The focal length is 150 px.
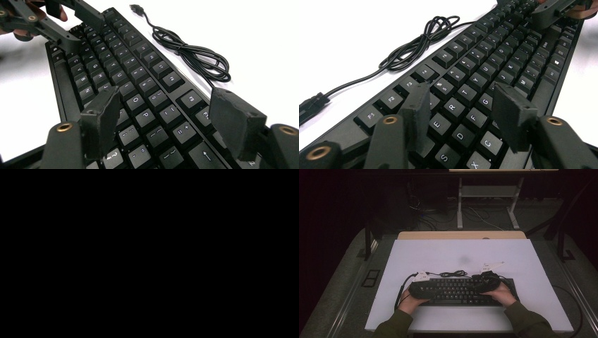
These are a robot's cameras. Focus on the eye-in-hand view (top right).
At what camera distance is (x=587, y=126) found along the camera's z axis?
6.05 inches

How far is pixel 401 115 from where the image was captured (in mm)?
70

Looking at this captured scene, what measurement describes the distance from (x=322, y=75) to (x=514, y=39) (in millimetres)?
218

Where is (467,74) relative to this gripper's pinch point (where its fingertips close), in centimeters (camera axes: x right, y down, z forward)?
(1.0, -1.8, 3.8)

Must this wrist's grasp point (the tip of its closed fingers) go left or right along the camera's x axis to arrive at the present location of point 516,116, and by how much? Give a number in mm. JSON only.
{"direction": "right", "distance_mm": 22}

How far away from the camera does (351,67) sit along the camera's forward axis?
0.16 meters

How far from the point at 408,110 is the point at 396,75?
9.9cm

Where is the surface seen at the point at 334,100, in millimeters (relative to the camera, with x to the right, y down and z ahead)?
(-102, 14, 135)

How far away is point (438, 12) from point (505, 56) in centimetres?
13.2

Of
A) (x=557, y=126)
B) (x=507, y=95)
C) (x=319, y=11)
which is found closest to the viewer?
(x=557, y=126)

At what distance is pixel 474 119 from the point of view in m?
0.12

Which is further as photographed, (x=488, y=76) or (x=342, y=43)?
(x=342, y=43)

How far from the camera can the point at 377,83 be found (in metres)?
0.15

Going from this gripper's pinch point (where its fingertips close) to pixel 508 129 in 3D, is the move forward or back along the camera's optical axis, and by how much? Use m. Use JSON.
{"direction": "back", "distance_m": 0.034}

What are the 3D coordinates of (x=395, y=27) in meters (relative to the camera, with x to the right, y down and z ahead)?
(-0.071, -0.076, 0.204)

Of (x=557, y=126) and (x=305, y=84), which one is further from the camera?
(x=305, y=84)

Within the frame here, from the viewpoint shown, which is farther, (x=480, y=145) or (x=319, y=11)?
(x=319, y=11)

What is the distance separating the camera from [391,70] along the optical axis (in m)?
0.16

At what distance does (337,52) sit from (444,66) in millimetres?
120

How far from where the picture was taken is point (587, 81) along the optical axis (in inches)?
7.57

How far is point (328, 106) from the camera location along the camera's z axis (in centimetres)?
13.2

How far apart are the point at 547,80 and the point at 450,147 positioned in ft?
0.42

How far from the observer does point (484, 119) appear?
0.404 feet

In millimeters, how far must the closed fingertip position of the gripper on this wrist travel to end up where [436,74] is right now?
40

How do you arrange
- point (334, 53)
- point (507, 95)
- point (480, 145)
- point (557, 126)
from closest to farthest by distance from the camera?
point (557, 126), point (507, 95), point (480, 145), point (334, 53)

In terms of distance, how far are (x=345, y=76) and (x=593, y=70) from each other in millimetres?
306

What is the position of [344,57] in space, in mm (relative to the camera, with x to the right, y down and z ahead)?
(-113, -29, 164)
